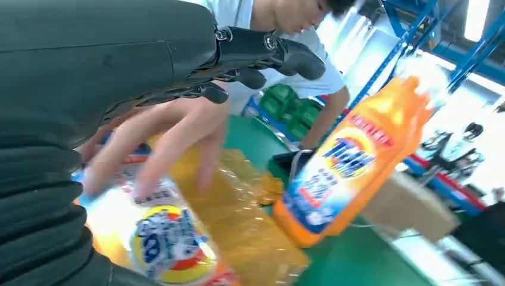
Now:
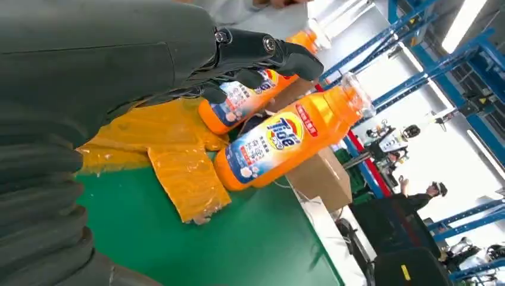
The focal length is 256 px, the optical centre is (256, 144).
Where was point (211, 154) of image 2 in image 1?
[267, 209]
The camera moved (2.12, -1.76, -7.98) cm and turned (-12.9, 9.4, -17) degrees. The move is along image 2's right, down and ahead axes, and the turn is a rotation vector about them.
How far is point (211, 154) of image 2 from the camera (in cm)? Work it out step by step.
In image 1: (267, 209)
Lens distortion: small
Without the rotation = (267, 209) rotated by (12.9, -9.4, 17) degrees = (215, 145)
Shift in y = 145 - 154 = -9 px, too small to triangulate
Estimated depth: about 52.7 cm
